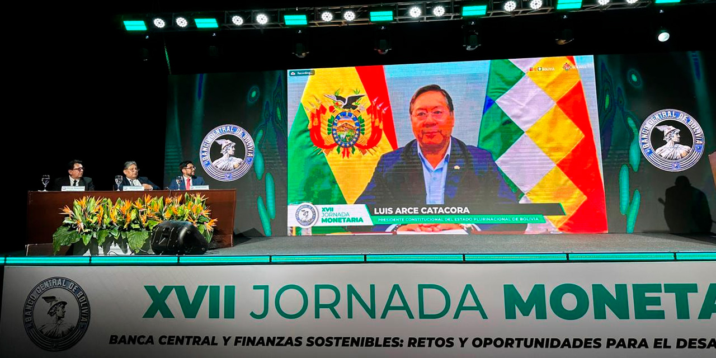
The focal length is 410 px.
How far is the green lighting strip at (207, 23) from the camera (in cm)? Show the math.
Edge pixels: (195, 23), (217, 23)
True size ≈ 29.4 cm
Size in pixels = 217 − 195 = 22 px
Distance from the camera = focal length × true size / size in pixels = 410 × 29.4 / 22 = 547.9 cm
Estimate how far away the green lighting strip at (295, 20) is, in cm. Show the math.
Edge pixels: (284, 20), (307, 20)
True size ≈ 29.8 cm
Size in pixels = 307 − 284 = 23 px
Distance from the camera = focal length × true size / size in pixels = 410 × 29.8 / 23 = 531.2 cm
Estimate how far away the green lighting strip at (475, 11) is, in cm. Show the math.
Edge pixels: (461, 11), (486, 10)
True size ≈ 31.0 cm
Size in pixels = √((486 − 461)² + (11 − 10)²) = 25 px
Distance from the camera = focal length × true size / size in pixels = 410 × 31.0 / 25 = 508.4 cm
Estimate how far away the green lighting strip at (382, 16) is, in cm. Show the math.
Edge pixels: (369, 17), (393, 15)
True size ≈ 30.0 cm
Size in pixels = √((393 − 369)² + (17 − 15)²) = 24 px
Distance from the camera = focal length × true size / size in pixels = 410 × 30.0 / 24 = 512.5 cm
